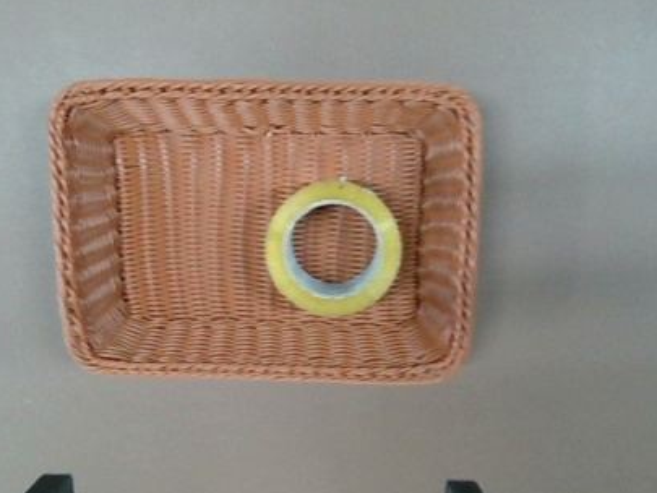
The distance between the lens and the point at [31, 475] is 23.8 inches.
Looking through the camera, the point at [171, 414] is about 23.6 inches away.
The camera depth at the point at [341, 130] is 21.8 inches.
The camera depth at the roll at pixel [333, 250] is 22.7 inches.
